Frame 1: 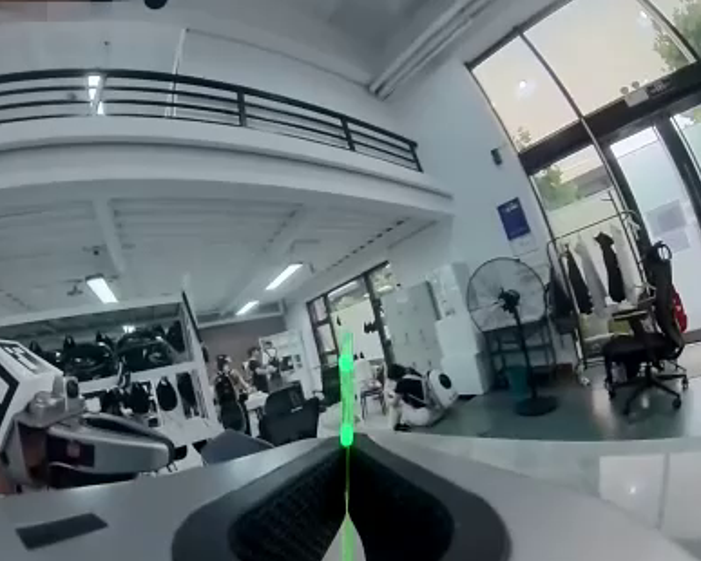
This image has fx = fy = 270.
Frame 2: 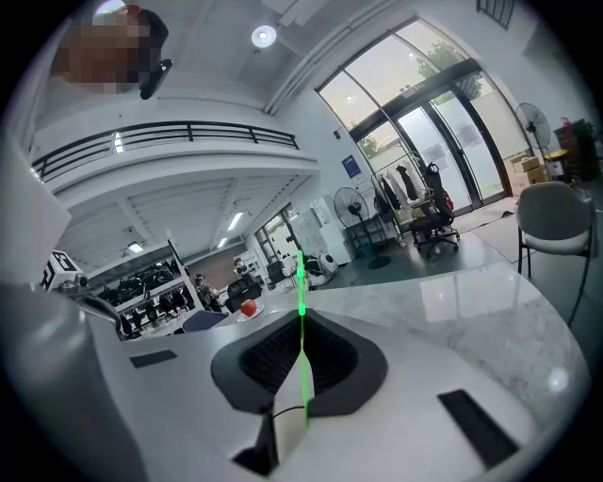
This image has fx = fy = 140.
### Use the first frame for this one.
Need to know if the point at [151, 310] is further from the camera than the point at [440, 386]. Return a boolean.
False

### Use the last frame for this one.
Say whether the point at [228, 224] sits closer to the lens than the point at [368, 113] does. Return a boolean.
False

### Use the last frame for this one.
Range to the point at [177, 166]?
1.35 m.

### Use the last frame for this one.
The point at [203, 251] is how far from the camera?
4.37 m.

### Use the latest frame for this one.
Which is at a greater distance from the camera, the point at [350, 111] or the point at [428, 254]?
The point at [350, 111].

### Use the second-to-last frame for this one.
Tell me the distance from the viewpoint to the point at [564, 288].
2.53 m.

